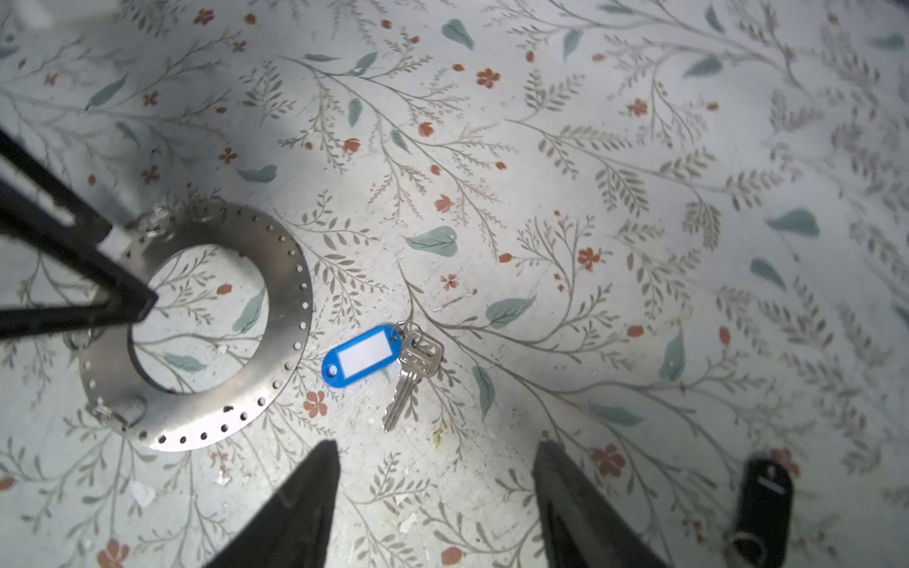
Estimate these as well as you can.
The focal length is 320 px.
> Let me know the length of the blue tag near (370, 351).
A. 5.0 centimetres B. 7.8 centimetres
A.
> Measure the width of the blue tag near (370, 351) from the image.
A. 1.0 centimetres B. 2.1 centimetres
B.
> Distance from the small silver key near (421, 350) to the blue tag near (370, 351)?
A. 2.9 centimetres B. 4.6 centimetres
A.
